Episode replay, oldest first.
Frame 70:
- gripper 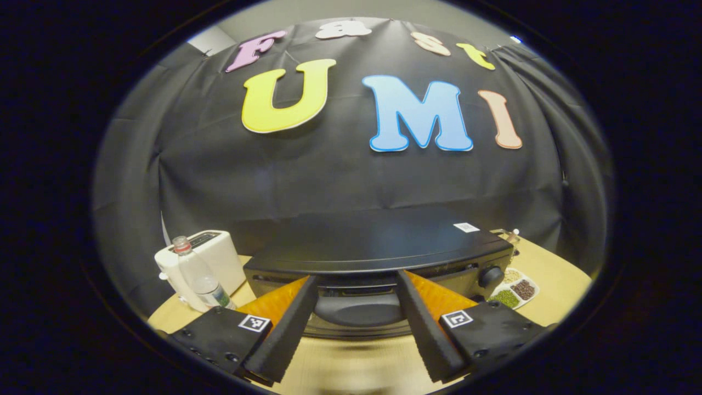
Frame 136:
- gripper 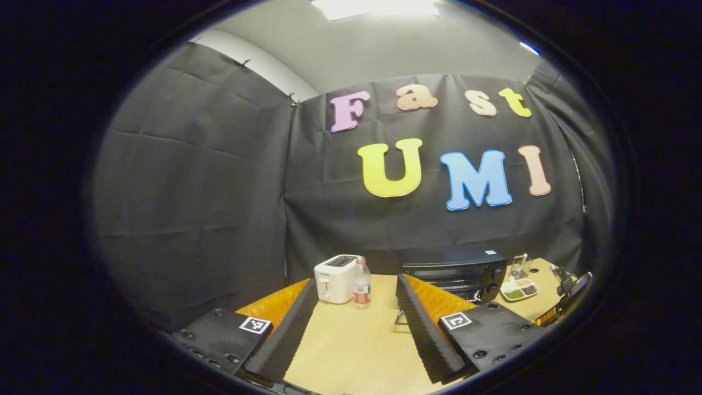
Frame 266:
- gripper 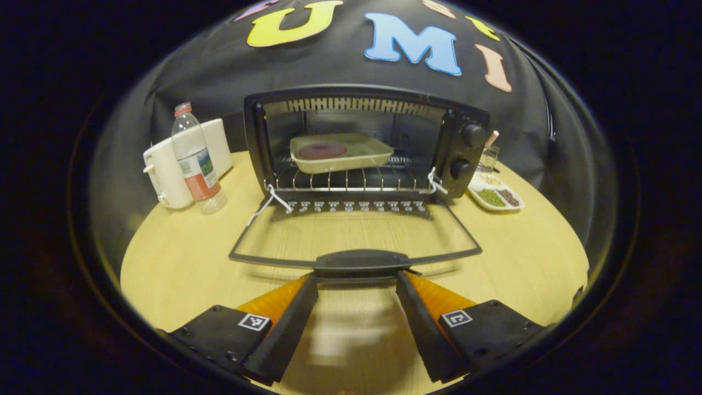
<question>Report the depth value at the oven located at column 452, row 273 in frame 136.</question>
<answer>58.0 centimetres</answer>
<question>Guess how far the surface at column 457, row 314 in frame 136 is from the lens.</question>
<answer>6.4 centimetres</answer>
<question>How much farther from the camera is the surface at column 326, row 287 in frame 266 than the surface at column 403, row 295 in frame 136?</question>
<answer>4.9 centimetres</answer>
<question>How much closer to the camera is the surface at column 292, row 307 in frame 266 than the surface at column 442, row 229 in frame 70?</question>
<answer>14.9 centimetres</answer>
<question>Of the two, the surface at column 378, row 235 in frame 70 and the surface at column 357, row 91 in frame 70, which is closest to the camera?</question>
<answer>The surface at column 378, row 235 in frame 70</answer>
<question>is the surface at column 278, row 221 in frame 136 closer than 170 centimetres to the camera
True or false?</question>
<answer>True</answer>
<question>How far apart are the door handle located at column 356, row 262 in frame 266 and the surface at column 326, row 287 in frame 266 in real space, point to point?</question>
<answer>5.6 centimetres</answer>
